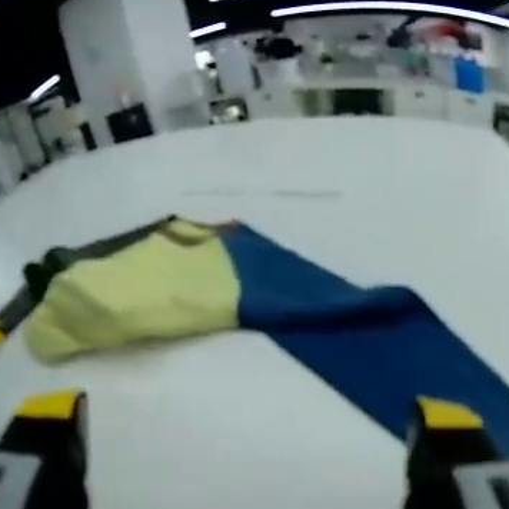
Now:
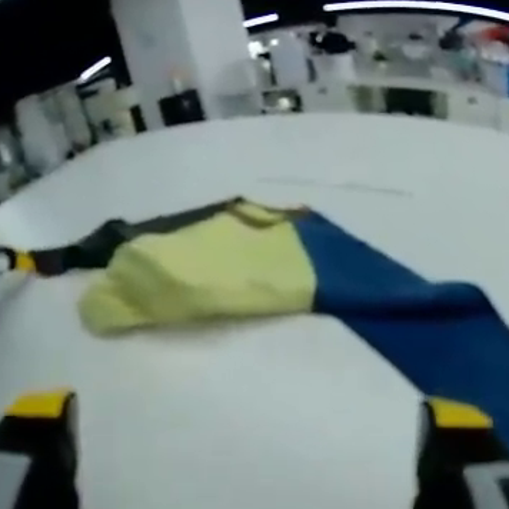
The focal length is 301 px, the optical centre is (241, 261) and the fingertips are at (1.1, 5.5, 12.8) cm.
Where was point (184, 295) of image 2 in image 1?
[114, 321]
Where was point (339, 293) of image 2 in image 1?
[265, 307]
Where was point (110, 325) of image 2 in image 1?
[54, 353]
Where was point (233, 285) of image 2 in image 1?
[158, 307]
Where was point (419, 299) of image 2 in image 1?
[349, 306]
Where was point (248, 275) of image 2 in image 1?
[175, 295]
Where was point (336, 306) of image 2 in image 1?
[262, 320]
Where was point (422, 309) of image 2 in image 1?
[353, 316]
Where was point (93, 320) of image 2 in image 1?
[39, 349]
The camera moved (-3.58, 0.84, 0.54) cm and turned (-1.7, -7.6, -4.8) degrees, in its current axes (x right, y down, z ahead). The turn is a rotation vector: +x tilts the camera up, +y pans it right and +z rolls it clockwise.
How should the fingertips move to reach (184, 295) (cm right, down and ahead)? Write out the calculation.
In image 1: (114, 321)
Lens distortion: too large to triangulate
Depth by eye: about 27.4 cm
Right of the camera: about -5.4 cm
Down from the camera: about 3.2 cm
From the fingertips = (right, down, depth) - fingertips = (-5.4, 3.2, 27.4) - (1.1, 5.5, 12.8) = (-6.5, -2.3, 14.6) cm
Between the fingers? no
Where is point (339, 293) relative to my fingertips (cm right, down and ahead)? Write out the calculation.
In image 1: (265, 307)
Lens distortion: too large to triangulate
Depth by eye: about 25.7 cm
Right of the camera: about 8.7 cm
Down from the camera: about 2.9 cm
From the fingertips = (right, down, depth) - fingertips = (8.7, 2.9, 25.7) - (1.1, 5.5, 12.8) = (7.6, -2.6, 12.9) cm
Between the fingers? no
